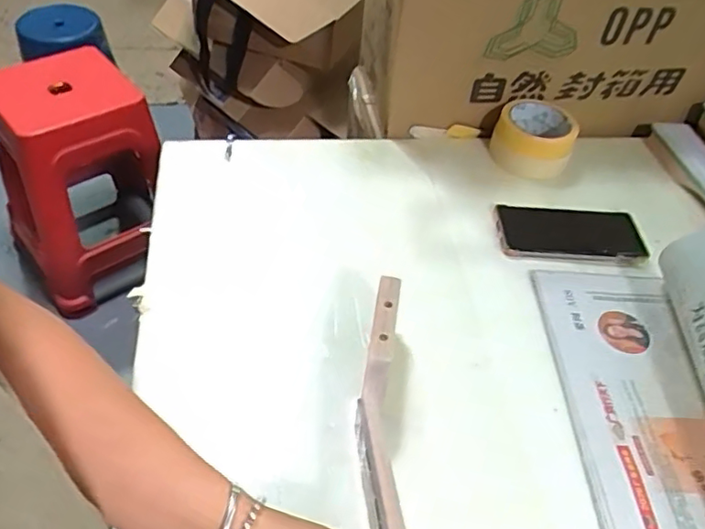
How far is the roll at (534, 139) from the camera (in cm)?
75.2
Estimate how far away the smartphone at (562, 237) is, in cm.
66.6
